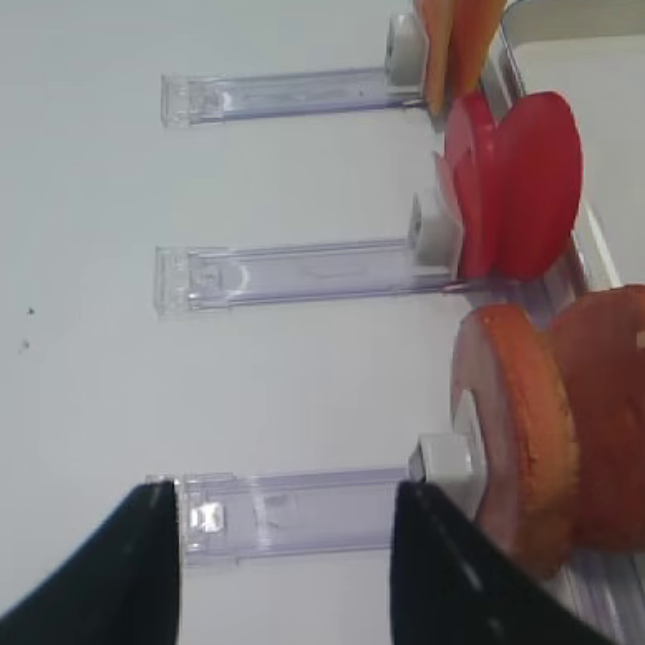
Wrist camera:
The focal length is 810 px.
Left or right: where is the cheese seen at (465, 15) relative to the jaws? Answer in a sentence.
The cheese seen at (465, 15) lies to the gripper's right.

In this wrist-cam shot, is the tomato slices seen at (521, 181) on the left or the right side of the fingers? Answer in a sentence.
To bring the tool in line with the tomato slices seen at (521, 181), nudge it right.

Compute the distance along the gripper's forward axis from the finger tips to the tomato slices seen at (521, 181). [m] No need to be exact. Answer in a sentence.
Moving straight along its axis, the tool tip reaches the level of the tomato slices seen at (521, 181) after 0.23 m.

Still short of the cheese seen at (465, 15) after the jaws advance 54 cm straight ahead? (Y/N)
N

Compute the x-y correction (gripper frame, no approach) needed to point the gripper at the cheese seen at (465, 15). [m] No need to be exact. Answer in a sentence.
To center the cheese seen at (465, 15) on the tool axis, the gripper moves 0.10 m to the right and 0.07 m up.

